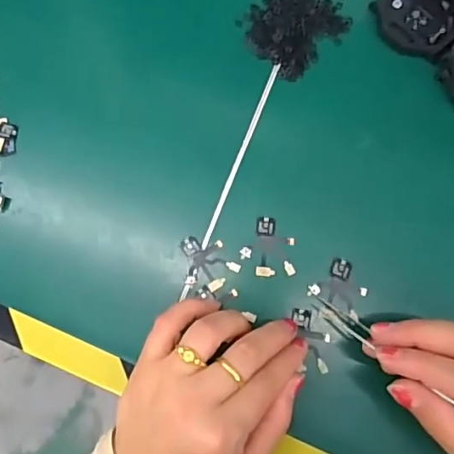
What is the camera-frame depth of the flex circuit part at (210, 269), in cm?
31.4
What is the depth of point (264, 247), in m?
0.31
